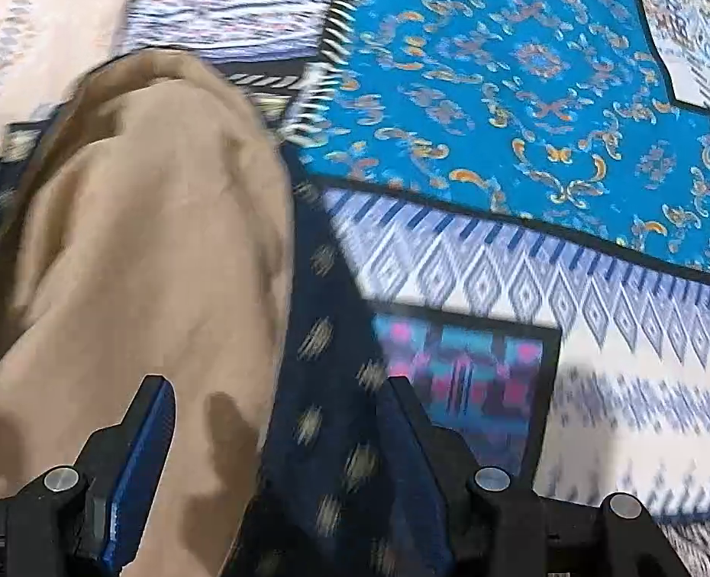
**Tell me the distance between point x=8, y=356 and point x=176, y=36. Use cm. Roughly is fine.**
25cm.

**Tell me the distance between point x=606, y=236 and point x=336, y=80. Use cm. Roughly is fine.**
15cm.

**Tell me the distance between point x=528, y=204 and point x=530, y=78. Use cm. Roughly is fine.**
9cm.

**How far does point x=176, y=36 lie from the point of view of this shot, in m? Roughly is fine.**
0.27m.

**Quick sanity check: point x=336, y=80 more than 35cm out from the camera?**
No.

